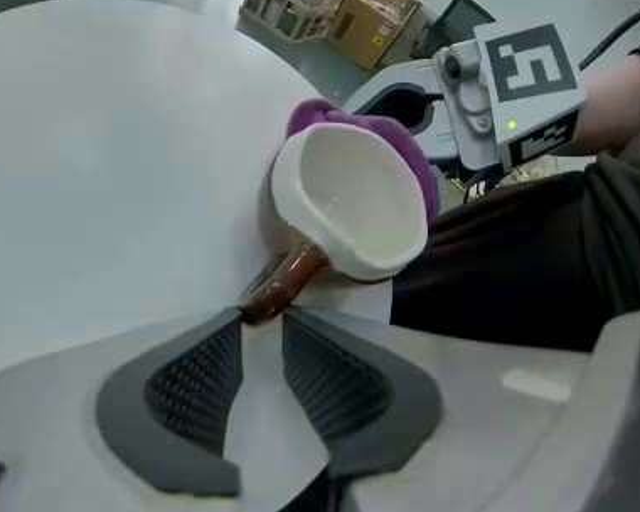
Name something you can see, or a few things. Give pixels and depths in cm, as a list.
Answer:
- brown handle [282,278]: 11.0 cm

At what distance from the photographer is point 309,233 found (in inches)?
4.53

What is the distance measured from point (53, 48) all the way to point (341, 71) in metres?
2.172

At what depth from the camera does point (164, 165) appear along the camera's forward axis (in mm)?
151

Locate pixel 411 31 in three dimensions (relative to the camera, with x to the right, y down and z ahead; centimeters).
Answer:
(103.8, -206.4, 186.7)

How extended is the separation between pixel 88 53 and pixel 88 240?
0.190 meters

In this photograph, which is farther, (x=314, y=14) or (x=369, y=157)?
(x=314, y=14)

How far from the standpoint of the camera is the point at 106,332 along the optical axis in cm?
11.4

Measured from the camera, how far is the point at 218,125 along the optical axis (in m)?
0.184

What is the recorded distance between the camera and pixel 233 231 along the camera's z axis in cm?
17.1

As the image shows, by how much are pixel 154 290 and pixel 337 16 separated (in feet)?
8.557

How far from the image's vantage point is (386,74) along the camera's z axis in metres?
0.191

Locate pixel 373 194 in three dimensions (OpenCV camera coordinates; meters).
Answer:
(0.032, -0.035, 0.148)

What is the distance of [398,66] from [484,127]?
0.093 meters

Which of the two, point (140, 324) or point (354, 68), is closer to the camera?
point (140, 324)

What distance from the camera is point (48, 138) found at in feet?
0.330

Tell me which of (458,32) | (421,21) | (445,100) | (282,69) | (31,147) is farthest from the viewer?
(421,21)

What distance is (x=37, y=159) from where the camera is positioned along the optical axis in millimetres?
96
